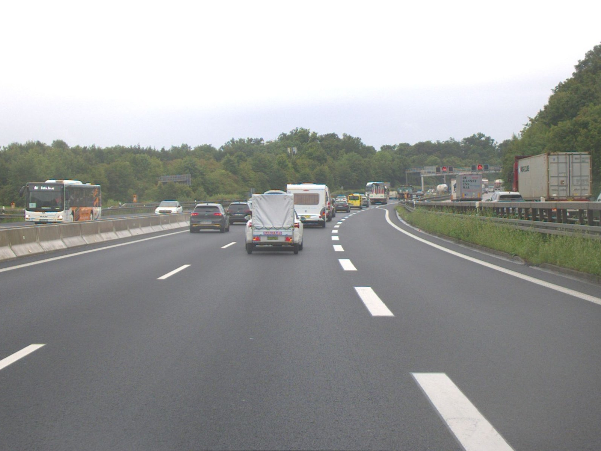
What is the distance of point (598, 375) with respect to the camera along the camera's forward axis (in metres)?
11.5

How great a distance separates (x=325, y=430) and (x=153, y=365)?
3.65 m

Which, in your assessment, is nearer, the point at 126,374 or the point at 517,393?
the point at 517,393

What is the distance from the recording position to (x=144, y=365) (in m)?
12.2

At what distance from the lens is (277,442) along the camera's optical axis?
8195mm

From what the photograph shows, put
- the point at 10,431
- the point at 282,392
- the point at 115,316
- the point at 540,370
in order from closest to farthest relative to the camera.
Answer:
the point at 10,431 → the point at 282,392 → the point at 540,370 → the point at 115,316

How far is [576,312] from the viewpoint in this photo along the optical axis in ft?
60.0

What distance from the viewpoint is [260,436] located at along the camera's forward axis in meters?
8.51

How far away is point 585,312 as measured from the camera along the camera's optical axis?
1828cm

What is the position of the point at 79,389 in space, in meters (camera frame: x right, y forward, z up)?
(-1.81, 10.54, -1.34)

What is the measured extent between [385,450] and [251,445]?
2.78 ft

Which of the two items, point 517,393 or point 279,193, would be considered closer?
point 517,393

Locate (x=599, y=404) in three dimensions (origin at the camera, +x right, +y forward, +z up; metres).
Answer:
(2.32, 10.02, -1.38)

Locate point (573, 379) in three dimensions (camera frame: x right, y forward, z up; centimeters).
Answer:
(238, 1128, -134)

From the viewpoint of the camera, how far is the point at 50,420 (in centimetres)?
913

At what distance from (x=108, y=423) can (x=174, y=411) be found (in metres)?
0.62

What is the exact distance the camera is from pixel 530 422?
900 cm

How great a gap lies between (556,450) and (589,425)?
1118 millimetres

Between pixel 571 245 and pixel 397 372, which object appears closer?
pixel 397 372

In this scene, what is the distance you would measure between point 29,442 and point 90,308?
10.4 meters

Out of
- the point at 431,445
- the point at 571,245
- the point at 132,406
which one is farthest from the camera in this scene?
the point at 571,245

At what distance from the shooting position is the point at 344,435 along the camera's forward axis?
8.65 m

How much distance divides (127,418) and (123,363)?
3.10 m
